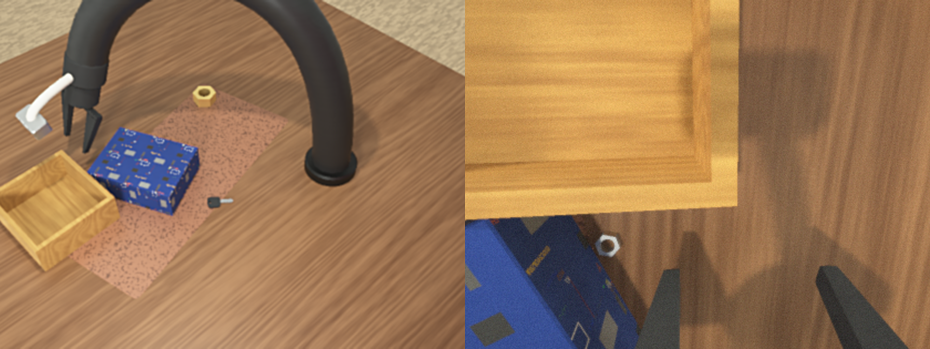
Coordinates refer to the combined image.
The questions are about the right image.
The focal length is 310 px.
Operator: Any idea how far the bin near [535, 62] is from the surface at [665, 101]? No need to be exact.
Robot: My estimate is 0.05 m.
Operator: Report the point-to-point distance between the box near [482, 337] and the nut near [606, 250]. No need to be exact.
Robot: About 0.06 m, straight-line.
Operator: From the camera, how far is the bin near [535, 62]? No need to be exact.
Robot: The camera is 0.12 m from the bin near [535, 62].
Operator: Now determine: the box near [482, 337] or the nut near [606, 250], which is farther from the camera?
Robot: The nut is deeper.
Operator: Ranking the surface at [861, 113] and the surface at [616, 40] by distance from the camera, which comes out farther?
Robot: Farther: the surface at [861, 113]
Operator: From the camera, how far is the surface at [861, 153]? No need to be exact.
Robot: Around 0.15 m.
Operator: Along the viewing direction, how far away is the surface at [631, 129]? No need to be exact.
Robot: Estimated at 0.13 m.
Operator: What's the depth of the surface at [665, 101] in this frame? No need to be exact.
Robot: I'd estimate 0.13 m.
